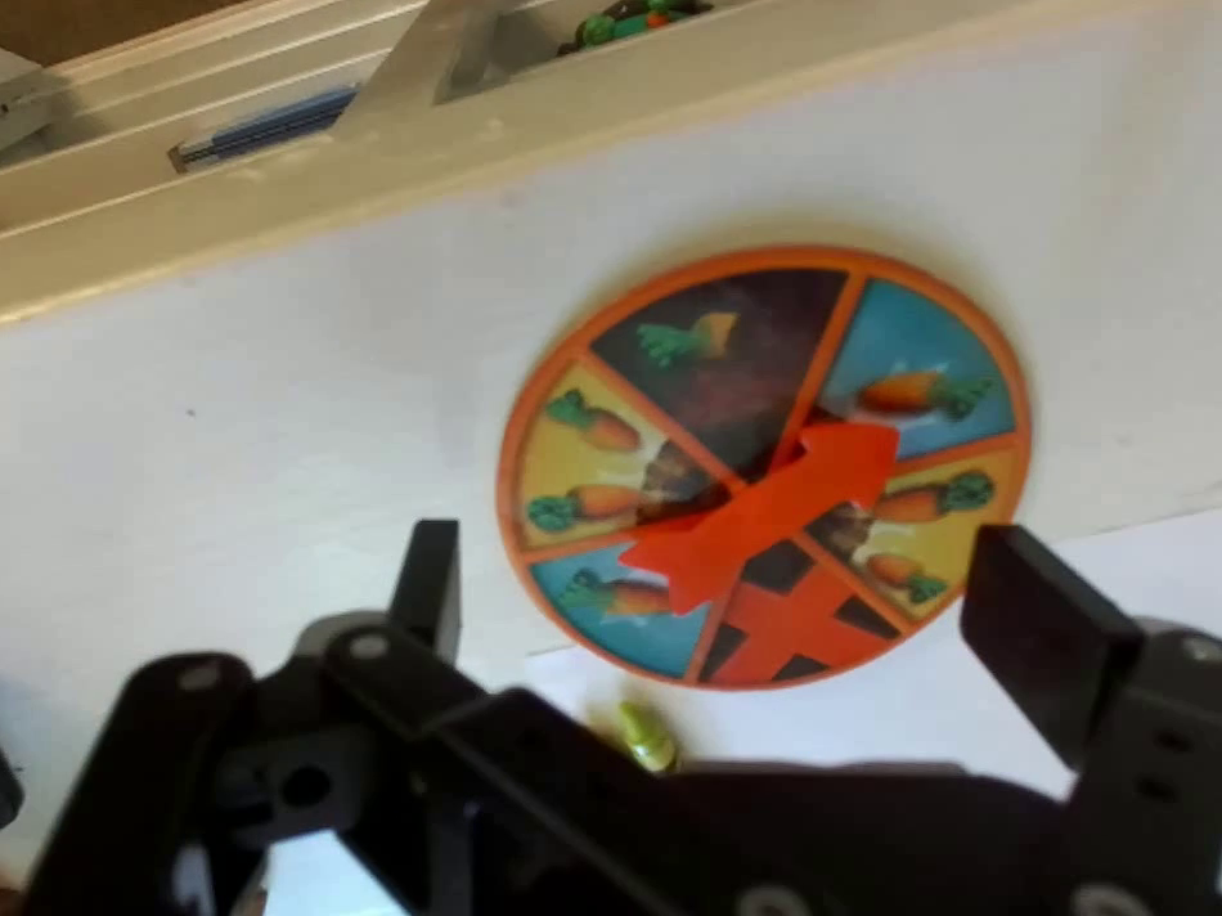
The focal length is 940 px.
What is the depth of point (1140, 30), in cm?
13.2
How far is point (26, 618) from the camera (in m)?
0.191
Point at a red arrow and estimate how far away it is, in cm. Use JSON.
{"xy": [768, 510], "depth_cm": 17.3}
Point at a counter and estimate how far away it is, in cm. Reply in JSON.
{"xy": [243, 413], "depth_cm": 16.5}
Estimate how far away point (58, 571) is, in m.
0.184
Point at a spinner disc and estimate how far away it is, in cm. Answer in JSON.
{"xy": [746, 441], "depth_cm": 16.7}
